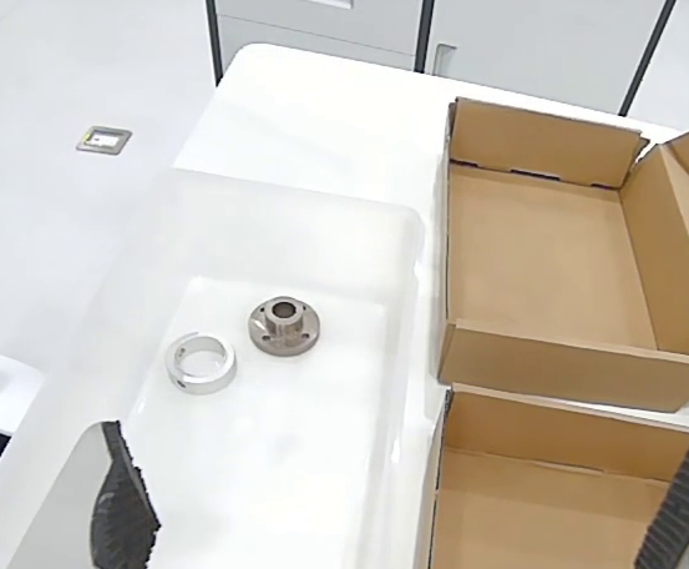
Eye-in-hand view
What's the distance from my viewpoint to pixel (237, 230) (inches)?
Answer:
Roughly 20.2 inches
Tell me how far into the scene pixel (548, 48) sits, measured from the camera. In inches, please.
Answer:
Roughly 40.1 inches
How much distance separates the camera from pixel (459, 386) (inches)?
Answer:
Roughly 15.2 inches
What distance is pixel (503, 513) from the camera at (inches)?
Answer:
Roughly 15.3 inches
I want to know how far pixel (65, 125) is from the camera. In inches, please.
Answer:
Roughly 78.1 inches
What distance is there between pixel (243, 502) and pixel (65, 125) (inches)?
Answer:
Roughly 73.2 inches
